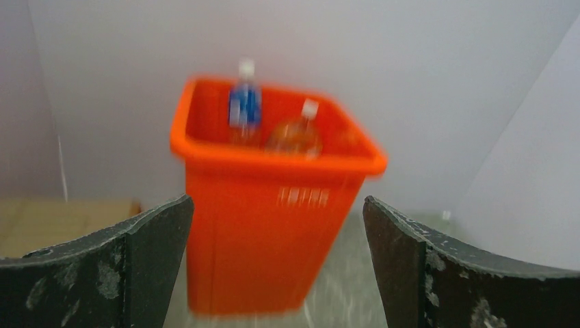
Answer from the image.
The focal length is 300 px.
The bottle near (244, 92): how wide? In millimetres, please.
60mm
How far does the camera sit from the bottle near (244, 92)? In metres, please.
0.565m
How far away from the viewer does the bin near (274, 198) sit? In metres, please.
0.404m
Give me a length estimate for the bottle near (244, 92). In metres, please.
0.189m
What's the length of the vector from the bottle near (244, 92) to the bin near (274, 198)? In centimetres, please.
25.4cm
